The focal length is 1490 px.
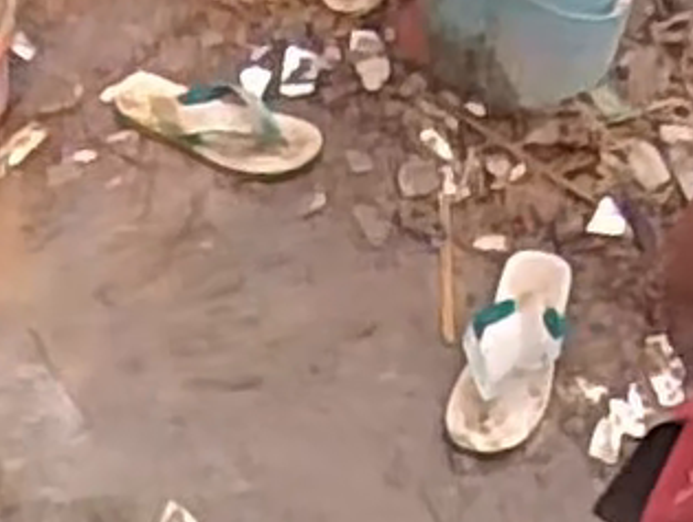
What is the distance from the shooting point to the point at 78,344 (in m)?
1.638

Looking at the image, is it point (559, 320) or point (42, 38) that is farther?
point (42, 38)

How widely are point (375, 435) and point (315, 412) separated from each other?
0.231ft

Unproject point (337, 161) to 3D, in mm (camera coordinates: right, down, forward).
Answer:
(-11, -119, 1814)

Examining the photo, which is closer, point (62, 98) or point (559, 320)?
point (559, 320)

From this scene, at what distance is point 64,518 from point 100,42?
2.170ft

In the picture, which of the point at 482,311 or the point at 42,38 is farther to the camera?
the point at 42,38

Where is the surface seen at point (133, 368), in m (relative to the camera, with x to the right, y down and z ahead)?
(-0.236, 0.119, 1.639)

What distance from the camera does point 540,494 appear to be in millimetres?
1593

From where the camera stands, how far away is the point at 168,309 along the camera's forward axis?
168.0cm

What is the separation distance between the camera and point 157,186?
5.833ft

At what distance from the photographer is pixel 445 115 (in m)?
1.857

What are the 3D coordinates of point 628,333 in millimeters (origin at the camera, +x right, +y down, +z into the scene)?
(319, 83, 1699)

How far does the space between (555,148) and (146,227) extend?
50.7 cm

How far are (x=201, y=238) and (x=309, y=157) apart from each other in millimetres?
175

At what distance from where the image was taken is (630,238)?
1.755 meters

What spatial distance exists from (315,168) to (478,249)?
22.4cm

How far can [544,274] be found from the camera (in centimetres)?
171.9

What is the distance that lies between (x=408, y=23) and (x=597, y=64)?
0.803 feet

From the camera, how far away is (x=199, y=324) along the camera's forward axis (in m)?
1.679

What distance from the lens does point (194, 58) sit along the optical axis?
6.224ft
